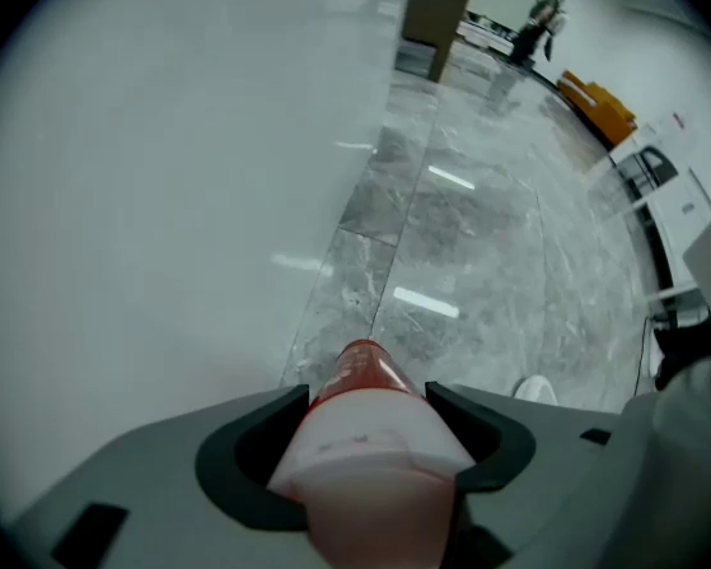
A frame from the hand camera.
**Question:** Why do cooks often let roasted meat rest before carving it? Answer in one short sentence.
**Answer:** Resting helps the meat keep more of its juices when it is cut.

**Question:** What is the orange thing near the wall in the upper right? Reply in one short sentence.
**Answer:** It looks like a piece of orange furniture, perhaps a sofa or bench.

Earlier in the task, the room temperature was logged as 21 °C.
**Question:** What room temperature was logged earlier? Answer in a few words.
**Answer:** 21 °C

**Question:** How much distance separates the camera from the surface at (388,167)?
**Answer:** 42.5 cm.

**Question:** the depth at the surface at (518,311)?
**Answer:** 33.2 cm.

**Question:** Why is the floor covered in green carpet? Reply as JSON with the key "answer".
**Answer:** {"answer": "The floor isn't green carpet; it is shiny grey tile with a marble look."}

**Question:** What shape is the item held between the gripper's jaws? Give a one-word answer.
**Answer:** Cylindrical

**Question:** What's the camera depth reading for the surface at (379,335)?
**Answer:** 31.5 cm.

